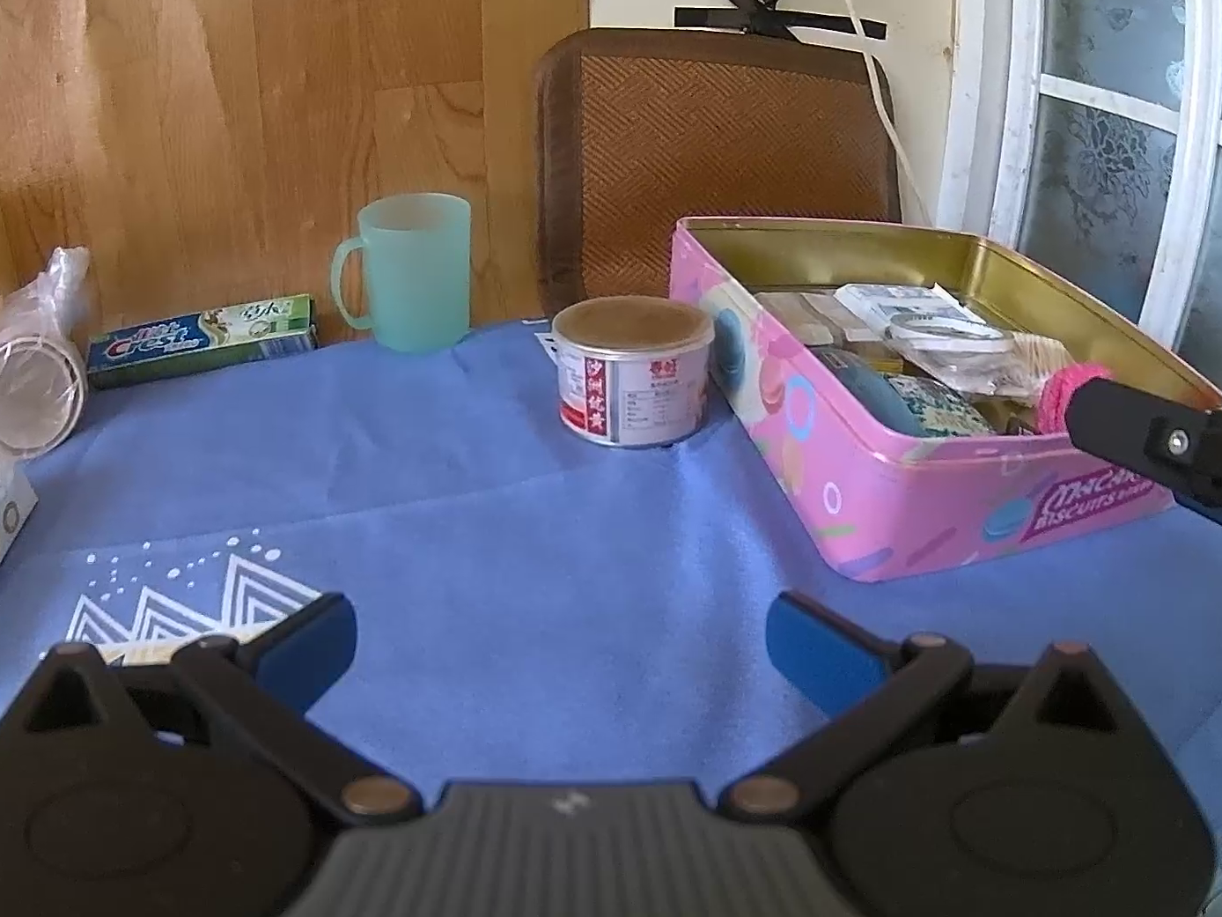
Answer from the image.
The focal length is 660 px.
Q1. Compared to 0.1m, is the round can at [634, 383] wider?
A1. no

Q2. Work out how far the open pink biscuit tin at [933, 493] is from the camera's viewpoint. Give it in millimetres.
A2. 229mm

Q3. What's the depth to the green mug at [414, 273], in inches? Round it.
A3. 18in

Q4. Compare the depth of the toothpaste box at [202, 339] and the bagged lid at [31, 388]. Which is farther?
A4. the toothpaste box

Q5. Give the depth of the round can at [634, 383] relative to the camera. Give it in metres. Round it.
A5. 0.33m

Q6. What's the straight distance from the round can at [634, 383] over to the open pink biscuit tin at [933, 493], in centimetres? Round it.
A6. 16cm

